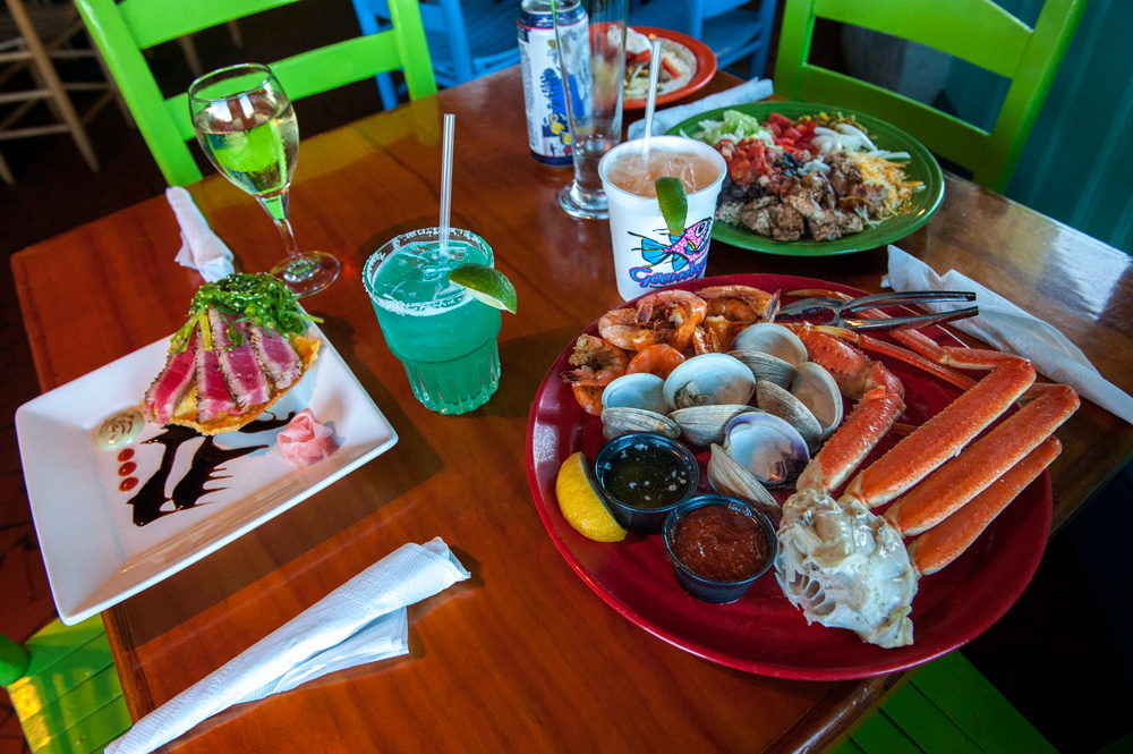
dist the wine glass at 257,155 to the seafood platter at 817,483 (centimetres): 48.2
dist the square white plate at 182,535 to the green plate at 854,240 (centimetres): 53.7
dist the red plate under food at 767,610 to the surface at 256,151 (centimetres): 50.3
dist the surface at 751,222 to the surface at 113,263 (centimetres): 57.0
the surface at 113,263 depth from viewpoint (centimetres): 75.2
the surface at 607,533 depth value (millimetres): 490
